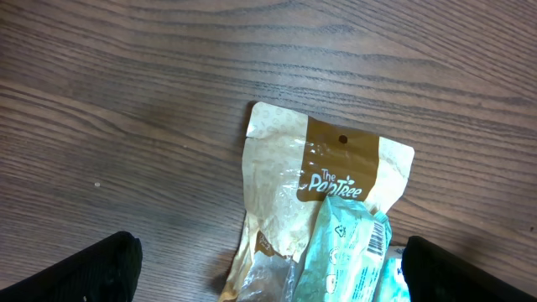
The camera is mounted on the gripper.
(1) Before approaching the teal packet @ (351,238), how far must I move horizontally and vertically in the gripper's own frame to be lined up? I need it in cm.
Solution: The in-plane displacement from the gripper axis to the teal packet @ (351,238) amounts to 6.1 centimeters right and 7.4 centimeters down.
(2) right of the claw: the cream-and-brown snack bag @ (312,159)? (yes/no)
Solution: yes
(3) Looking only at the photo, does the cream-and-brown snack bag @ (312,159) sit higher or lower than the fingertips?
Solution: The cream-and-brown snack bag @ (312,159) is higher in the photo.
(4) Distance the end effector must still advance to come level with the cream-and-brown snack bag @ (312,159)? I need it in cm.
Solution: 10.7 centimeters from the fingertips.
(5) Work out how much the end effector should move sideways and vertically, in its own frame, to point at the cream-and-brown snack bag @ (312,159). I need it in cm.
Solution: It's 3.2 centimeters right and 2.1 centimeters down in the gripper's frame.
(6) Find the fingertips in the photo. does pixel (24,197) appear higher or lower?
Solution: Pixel (24,197) is higher in the photo.
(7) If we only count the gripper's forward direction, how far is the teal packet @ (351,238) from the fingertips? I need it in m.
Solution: The teal packet @ (351,238): 0.082 meters.
